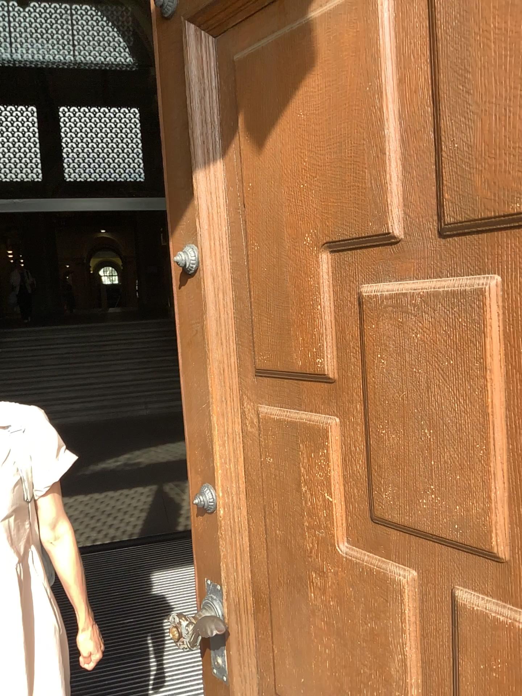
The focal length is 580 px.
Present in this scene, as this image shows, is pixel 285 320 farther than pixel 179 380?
No

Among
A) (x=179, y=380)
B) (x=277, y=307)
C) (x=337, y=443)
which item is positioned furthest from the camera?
(x=179, y=380)

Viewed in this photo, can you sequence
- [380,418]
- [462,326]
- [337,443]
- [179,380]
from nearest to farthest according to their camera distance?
[462,326]
[380,418]
[337,443]
[179,380]

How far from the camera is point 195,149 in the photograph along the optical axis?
1.15 meters

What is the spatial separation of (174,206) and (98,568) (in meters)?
3.00

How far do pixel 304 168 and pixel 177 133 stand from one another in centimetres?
39

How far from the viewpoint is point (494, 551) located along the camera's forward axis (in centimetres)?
77

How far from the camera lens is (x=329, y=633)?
102 centimetres

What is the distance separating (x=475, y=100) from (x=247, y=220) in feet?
1.54

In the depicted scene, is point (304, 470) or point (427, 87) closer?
point (427, 87)

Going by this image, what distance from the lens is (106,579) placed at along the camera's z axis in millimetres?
3455

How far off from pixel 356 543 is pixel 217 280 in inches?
21.8

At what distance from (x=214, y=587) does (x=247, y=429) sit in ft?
1.23

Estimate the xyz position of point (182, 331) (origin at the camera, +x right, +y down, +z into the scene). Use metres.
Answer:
(-0.17, -0.02, 1.28)

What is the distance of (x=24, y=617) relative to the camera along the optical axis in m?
1.32

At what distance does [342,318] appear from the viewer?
3.08 feet

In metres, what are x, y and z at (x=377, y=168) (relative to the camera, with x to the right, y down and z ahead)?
(0.17, -0.25, 0.84)

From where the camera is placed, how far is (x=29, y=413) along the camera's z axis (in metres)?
1.39

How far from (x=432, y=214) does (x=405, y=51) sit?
228 mm

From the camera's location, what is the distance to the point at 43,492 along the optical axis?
1.41 m

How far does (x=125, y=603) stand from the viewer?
3.17 meters

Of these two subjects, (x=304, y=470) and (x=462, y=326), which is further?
(x=304, y=470)

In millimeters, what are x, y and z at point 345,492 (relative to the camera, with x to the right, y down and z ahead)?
(143, 254, 972)
